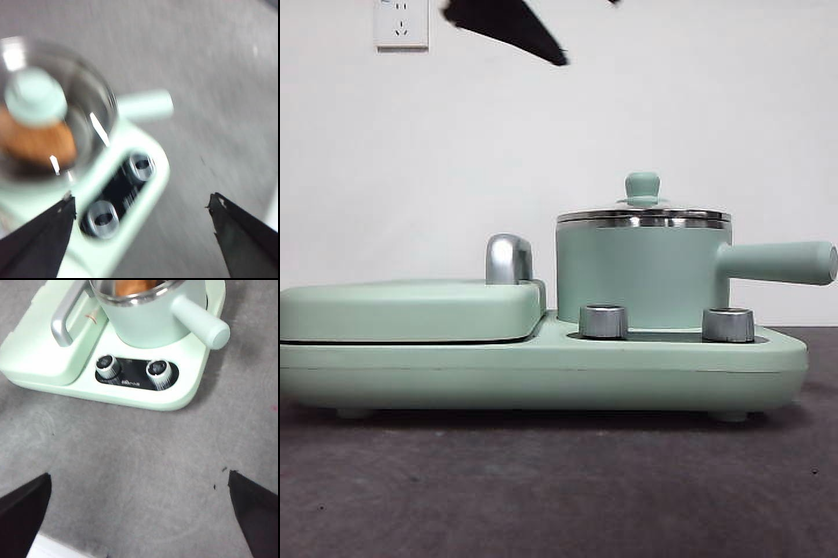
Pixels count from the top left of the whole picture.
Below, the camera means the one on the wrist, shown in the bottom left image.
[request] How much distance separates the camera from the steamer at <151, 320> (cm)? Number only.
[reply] 34.8
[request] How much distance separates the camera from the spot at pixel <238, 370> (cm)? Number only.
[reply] 39.6
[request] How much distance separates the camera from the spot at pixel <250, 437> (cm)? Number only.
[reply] 34.4
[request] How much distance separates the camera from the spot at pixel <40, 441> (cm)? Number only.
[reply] 45.3
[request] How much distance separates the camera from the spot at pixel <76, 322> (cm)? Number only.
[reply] 41.5
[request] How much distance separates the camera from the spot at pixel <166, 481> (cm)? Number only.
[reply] 35.1
